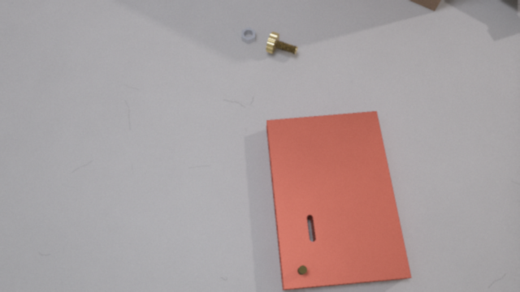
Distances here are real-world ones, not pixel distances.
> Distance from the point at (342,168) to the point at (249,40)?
15 cm
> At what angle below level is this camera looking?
69°
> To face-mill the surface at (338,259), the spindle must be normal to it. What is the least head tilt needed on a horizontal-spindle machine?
90°
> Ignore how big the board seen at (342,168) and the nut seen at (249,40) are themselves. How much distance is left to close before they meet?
9 cm
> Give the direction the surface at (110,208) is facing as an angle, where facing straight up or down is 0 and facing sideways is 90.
0°
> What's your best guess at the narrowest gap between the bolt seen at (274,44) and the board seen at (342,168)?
7 cm
